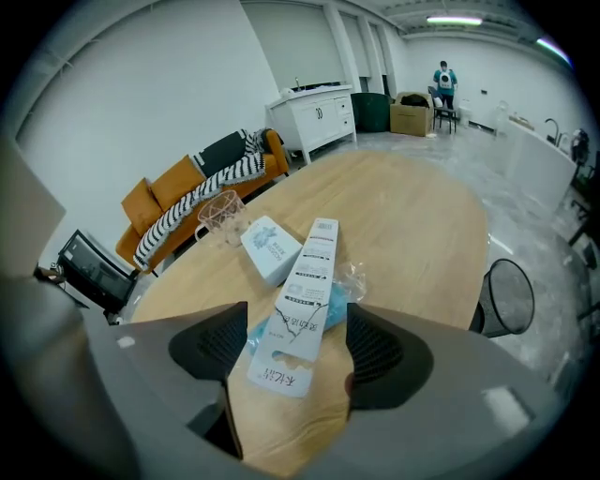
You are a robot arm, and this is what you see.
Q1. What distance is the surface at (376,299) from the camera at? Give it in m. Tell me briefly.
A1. Looks like 0.15 m.

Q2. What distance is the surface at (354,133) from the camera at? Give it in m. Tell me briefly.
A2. Looks like 1.69 m.

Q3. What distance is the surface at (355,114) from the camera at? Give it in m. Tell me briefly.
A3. Looks like 1.90 m.

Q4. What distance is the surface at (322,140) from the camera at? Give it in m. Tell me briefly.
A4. Looks like 1.50 m.

